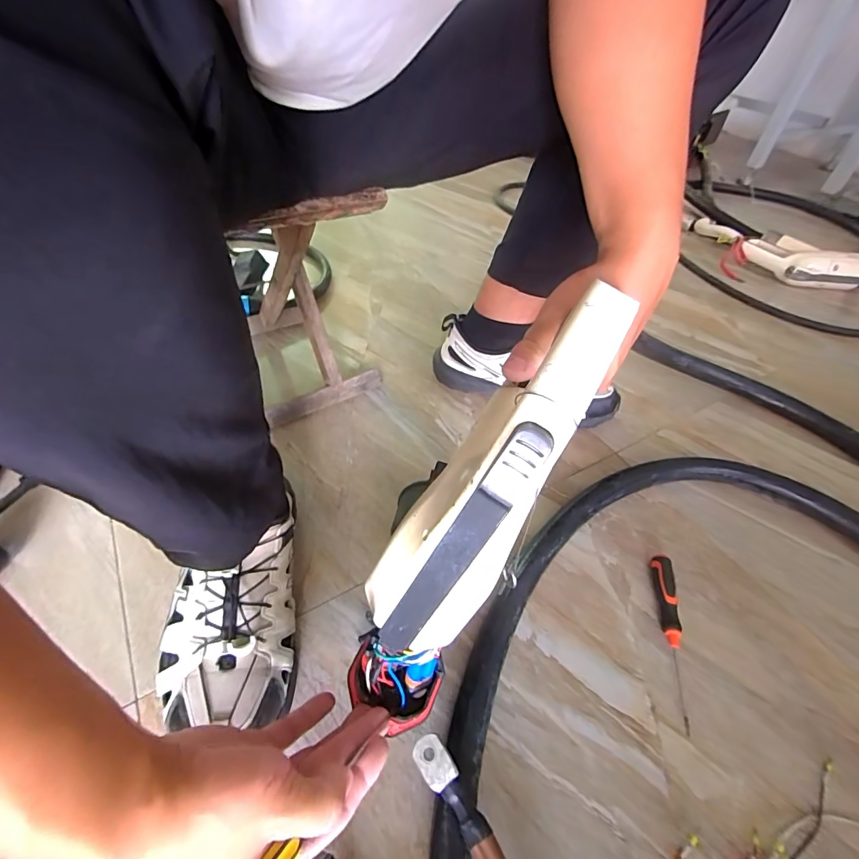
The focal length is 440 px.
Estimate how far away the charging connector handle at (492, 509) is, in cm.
26.8
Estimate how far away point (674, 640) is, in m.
0.427
